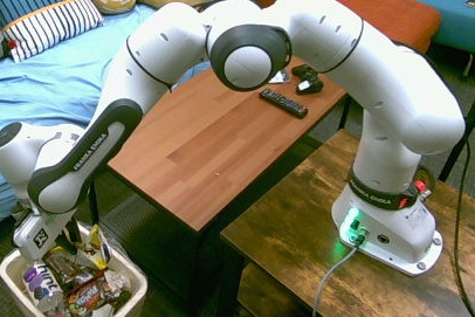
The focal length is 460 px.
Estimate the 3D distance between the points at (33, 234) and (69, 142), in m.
0.210
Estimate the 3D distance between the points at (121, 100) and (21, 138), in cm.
22.3
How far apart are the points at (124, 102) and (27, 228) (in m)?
0.351
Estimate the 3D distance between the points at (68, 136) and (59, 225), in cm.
22.3
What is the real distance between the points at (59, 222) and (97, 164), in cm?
26.0
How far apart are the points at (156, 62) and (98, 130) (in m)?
0.143
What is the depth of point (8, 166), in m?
0.838
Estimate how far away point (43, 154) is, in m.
0.822
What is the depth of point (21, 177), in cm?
85.1
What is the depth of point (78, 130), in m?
0.874
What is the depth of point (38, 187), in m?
0.772
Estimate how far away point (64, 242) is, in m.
0.982
